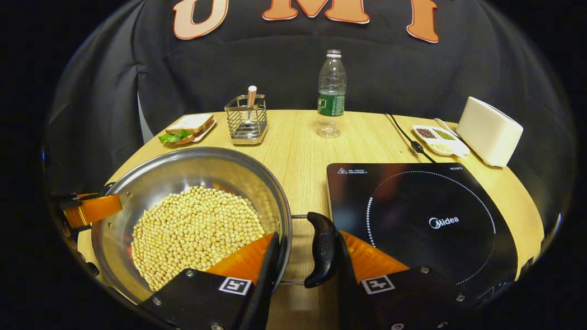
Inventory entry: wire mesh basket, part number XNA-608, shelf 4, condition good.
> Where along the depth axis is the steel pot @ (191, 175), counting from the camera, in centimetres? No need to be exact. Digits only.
27
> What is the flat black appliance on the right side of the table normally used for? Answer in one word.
Cooking
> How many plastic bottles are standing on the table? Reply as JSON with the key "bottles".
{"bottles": 1}
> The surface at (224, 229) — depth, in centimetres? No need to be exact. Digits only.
21
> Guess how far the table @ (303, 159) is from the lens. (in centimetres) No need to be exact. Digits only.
38
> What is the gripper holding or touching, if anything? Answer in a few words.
The pan's black handle
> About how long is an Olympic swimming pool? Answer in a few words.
50 metres long
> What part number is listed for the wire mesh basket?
The wire mesh basket's part number is XNA-608.
